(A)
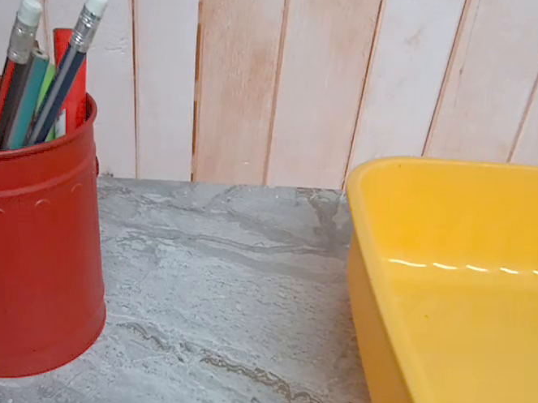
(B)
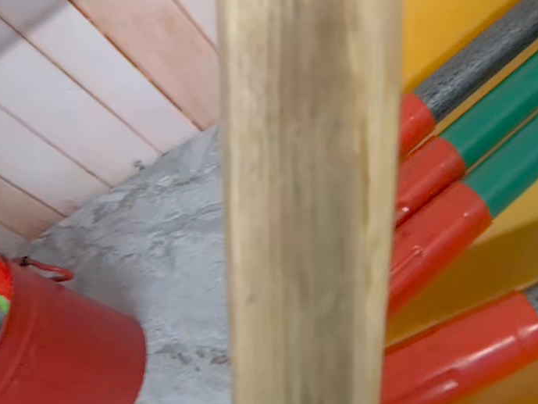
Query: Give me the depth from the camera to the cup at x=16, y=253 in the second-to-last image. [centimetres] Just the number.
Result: 22.5
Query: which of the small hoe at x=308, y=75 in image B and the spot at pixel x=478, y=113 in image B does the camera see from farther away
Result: spot at pixel x=478, y=113 in image B
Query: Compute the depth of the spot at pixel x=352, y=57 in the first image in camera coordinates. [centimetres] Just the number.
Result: 46.1
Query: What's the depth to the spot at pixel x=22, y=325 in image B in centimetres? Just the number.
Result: 32.6
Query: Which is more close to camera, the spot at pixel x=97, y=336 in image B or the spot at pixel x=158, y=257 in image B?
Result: spot at pixel x=97, y=336 in image B
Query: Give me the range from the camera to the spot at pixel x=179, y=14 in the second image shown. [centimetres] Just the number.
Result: 42.8
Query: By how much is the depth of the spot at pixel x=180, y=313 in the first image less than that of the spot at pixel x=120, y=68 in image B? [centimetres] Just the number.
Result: 14.8
